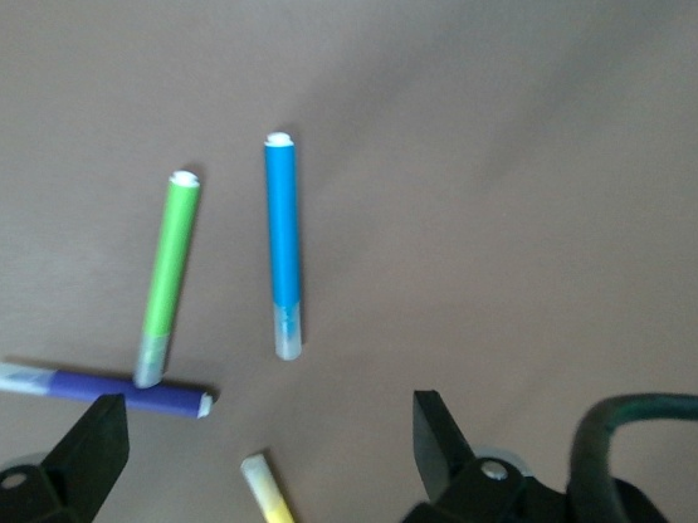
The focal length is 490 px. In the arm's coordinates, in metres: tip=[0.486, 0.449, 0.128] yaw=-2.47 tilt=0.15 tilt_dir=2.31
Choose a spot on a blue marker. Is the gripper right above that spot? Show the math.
Blue marker: pixel (284, 244)
Spot straight below the gripper: (279, 275)
Error right in the image ≈ 0.004 m
Error up in the image ≈ 0.018 m
Image right, in the arm's axes = (cos(yaw), sin(yaw)) = (cos(-2.47), sin(-2.47)) = (-0.783, -0.622)
Image up, in the arm's axes = (-sin(yaw), cos(yaw)) = (0.622, -0.783)
Move = error right × image right + error up × image up = 0.004 × (-0.783, -0.622) + 0.018 × (0.622, -0.783) = (0.008, -0.017) m
Target = tip + move = (0.486, 0.449) + (0.008, -0.017) = (0.494, 0.432) m
Distance to move = √(0.008² + (-0.017)²) = 0.019 m
Lined up (within 0.02 m)? 0.019 < 0.02, so yes
